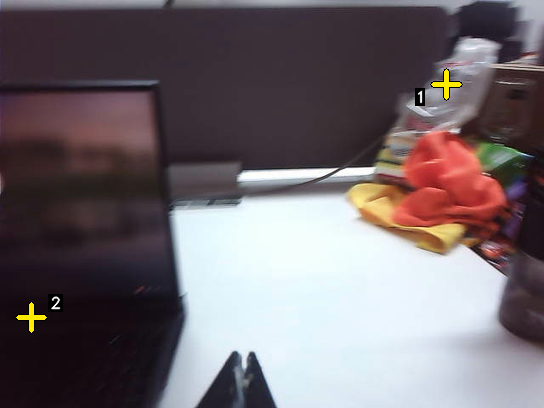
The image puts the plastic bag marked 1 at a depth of 28.0 inches.
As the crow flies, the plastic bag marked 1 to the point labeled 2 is 28.8 inches.
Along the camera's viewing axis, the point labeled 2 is 16.6 inches out.
